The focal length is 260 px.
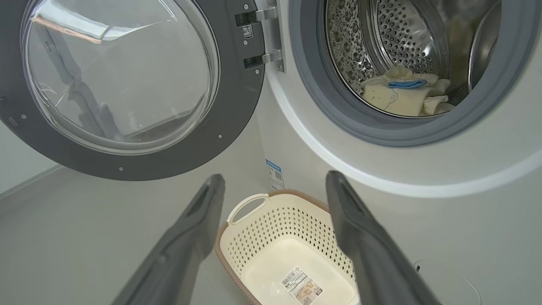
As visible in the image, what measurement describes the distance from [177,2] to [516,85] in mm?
428

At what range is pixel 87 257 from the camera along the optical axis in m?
0.69

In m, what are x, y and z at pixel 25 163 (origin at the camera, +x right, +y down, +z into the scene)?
(-0.926, 0.043, 0.946)

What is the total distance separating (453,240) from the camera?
0.37 meters

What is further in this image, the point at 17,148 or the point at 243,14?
the point at 17,148

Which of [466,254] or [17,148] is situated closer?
[466,254]

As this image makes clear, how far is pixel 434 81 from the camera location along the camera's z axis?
0.50m

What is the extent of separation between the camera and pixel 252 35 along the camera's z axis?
0.44m

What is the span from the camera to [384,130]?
0.39 metres

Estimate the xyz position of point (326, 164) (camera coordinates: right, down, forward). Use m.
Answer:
(0.110, 0.024, 0.508)

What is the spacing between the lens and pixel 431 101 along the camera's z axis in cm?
44.6

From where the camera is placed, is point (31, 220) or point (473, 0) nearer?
point (473, 0)

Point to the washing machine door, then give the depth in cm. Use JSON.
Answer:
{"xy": [235, 117], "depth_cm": 51.1}

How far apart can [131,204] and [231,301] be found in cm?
49.5

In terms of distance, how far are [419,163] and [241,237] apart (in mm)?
385

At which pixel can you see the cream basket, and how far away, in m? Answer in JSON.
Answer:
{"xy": [246, 241], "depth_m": 0.580}

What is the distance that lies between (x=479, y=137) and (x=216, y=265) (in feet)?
1.87

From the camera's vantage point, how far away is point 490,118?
0.896ft

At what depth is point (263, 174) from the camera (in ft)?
2.82

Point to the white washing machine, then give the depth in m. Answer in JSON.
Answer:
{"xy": [490, 210], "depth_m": 0.304}
